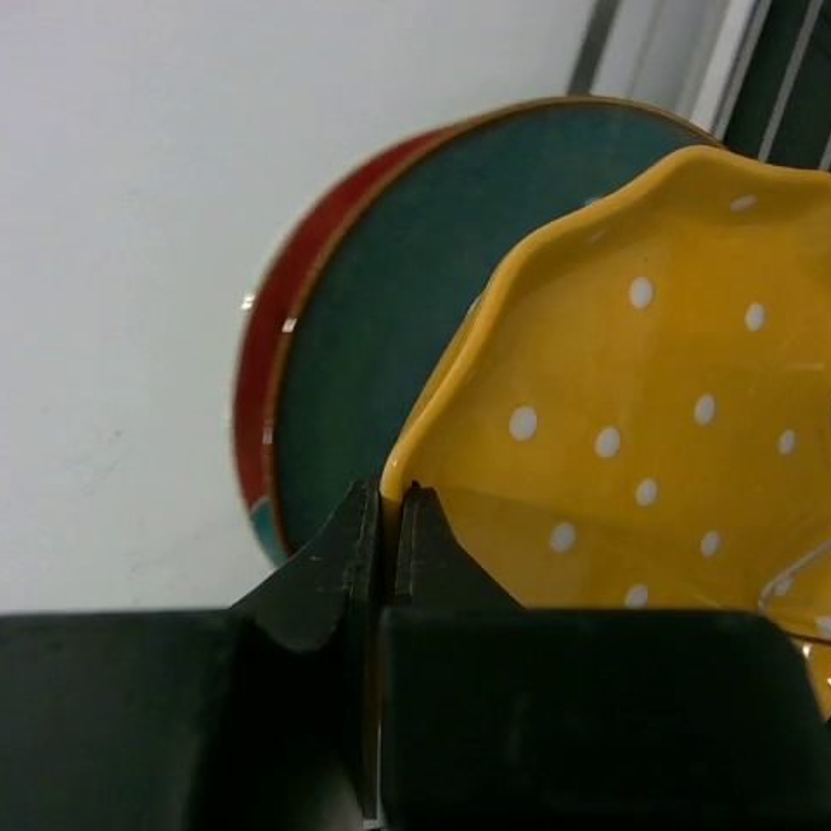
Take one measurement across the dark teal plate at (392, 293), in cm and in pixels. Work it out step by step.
Actual size ≈ 14.6 cm
Edges: (271, 434), (613, 99)
Size in the image = √((613 - 271)² + (434 - 99)²) = 479 px
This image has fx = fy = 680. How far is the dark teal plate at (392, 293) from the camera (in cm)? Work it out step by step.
Distance from the camera = focal length · actual size / size in the image = 680 · 14.6 / 479 = 20.7 cm
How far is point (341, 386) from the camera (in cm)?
20.7
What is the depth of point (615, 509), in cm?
19.1
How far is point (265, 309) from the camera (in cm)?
22.2
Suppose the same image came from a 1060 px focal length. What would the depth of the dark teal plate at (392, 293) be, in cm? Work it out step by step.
Distance from the camera = focal length · actual size / size in the image = 1060 · 14.6 / 479 = 32.3 cm
